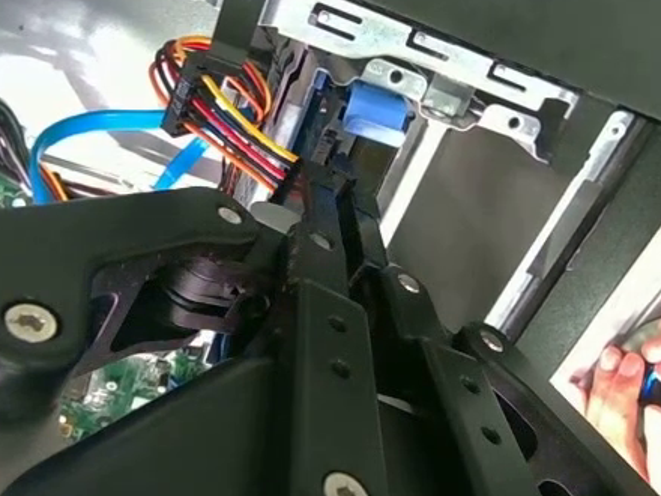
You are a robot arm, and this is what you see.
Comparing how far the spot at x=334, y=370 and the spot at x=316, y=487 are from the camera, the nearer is the spot at x=316, y=487.
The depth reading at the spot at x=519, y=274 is 0.18 metres.
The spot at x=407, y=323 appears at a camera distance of 0.11 metres.
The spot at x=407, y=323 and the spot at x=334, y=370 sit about 0.03 metres from each other.
